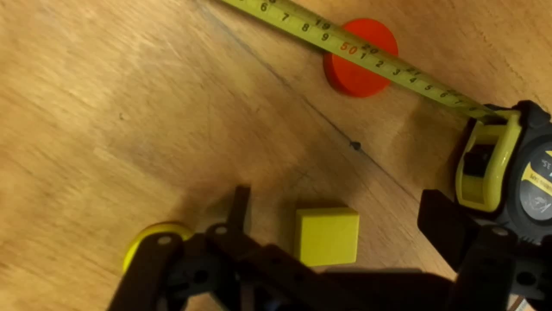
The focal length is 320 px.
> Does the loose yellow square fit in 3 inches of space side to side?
Yes.
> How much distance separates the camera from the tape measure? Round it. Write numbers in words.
Six inches.
